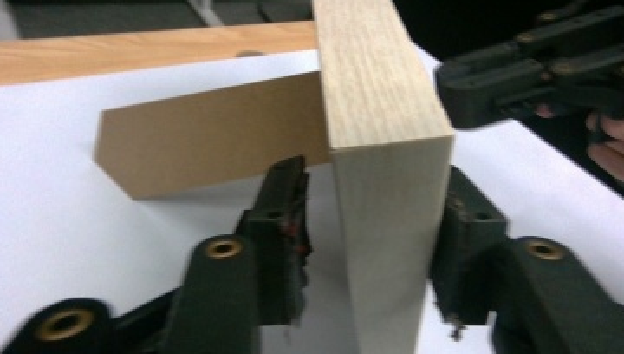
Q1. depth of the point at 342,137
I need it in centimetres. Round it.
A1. 7 cm

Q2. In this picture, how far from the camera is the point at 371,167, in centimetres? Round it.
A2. 7 cm

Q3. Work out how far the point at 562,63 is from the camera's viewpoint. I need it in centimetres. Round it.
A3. 16 cm

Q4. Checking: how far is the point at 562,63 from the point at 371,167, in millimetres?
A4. 139 mm

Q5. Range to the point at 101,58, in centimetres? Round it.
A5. 38 cm

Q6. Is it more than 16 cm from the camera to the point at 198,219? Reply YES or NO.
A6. YES

